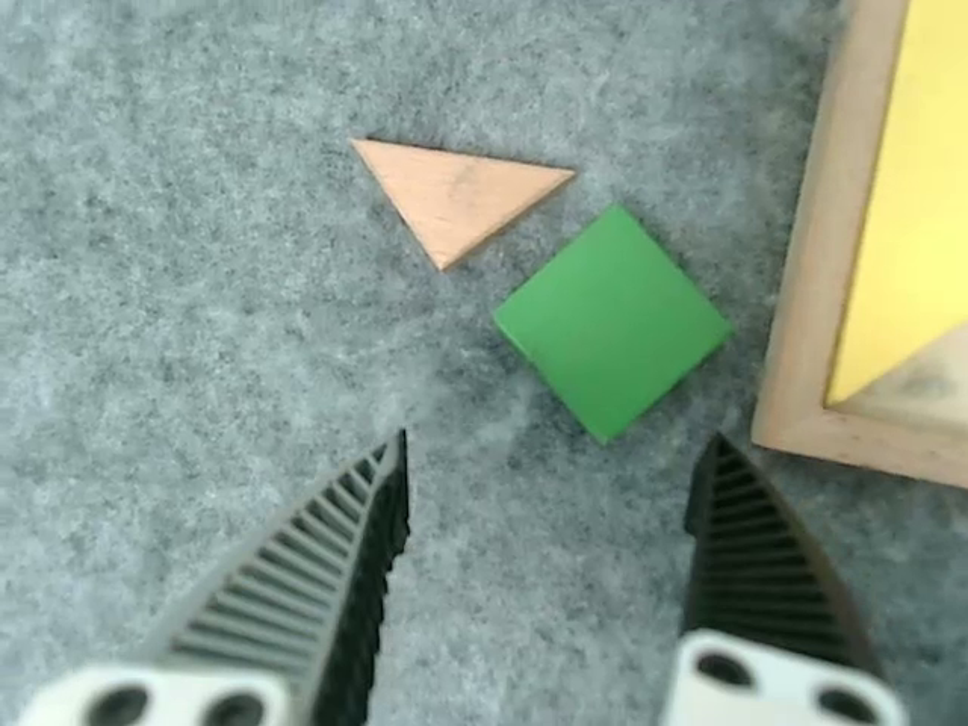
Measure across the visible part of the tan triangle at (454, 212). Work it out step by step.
True span ≈ 2.5 cm
Opposite edges: (447, 267), (463, 155)
Span in the image = sqrt((463 - 447)^2 + (267 - 155)^2) = 113 px
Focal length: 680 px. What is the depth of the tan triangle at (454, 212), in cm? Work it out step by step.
Distance from the camera = focal length * true span / span in the image = 680 * 2.5 / 113 = 15.0 cm
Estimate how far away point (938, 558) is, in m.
0.144
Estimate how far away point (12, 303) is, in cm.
16.7
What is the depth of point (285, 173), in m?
0.158
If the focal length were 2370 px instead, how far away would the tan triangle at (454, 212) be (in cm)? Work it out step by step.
Distance from the camera = focal length * true span / span in the image = 2370 * 2.5 / 113 = 52.4 cm
